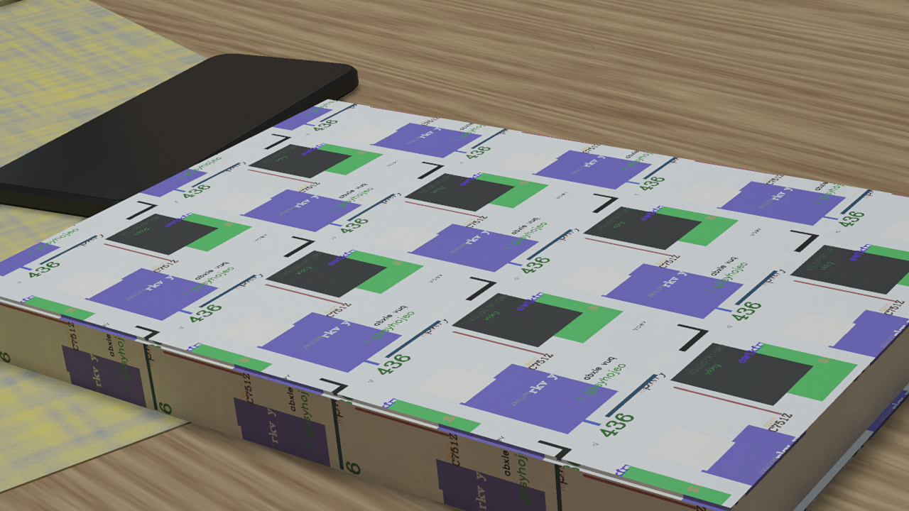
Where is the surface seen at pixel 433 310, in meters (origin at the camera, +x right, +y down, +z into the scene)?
(-0.006, 0.015, 0.456)

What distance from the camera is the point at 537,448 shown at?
0.39 metres

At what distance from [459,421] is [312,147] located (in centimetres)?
19.5

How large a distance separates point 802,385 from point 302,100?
0.31 meters

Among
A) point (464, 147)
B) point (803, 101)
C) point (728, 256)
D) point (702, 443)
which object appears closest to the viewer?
point (702, 443)

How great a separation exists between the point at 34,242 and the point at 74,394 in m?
0.12

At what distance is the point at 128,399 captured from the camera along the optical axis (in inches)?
18.46

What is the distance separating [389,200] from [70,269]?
98mm

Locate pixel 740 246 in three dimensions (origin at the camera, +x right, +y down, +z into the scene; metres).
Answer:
(0.079, -0.002, 0.476)

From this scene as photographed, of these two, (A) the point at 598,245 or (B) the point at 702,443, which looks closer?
(B) the point at 702,443

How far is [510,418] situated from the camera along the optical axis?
40.1 centimetres

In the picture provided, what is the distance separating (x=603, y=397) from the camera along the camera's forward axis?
40.6cm

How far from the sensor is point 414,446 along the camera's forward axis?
0.41 m

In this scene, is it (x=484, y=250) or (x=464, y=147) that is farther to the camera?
(x=464, y=147)

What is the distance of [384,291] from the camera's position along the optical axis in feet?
1.54

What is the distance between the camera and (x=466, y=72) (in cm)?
70.5

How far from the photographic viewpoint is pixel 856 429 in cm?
41.7

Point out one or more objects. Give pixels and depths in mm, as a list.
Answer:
- phone [168,130]: 643 mm
